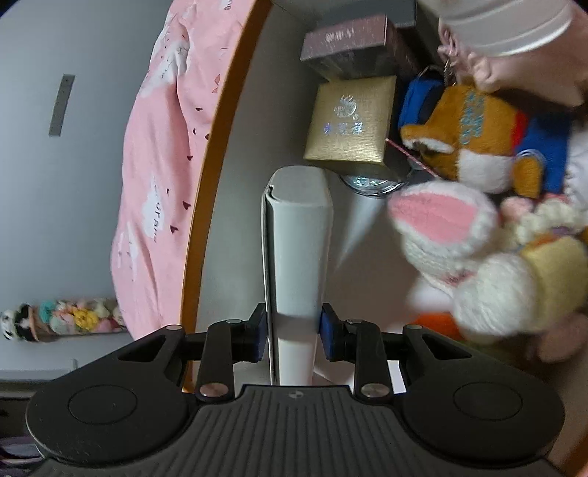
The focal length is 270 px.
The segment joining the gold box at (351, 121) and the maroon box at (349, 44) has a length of 4.5 centimetres.
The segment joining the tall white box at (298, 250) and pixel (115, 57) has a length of 205.2 centimetres.
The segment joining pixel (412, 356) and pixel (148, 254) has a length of 58.2 centimetres.
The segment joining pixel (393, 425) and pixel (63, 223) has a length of 210.9 centimetres.
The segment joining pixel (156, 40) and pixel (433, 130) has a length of 209.0 centimetres.
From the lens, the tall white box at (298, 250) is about 10.1 centimetres away.
